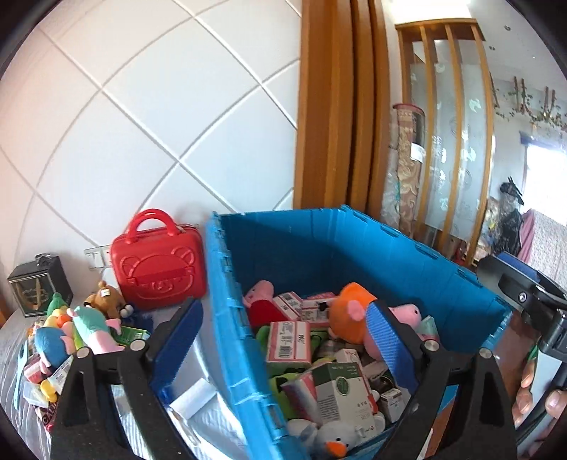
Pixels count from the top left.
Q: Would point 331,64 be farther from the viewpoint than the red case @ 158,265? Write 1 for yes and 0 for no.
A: 1
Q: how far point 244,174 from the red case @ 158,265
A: 448 millimeters
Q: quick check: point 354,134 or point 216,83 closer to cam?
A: point 216,83
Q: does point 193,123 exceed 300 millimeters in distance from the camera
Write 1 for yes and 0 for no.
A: 1
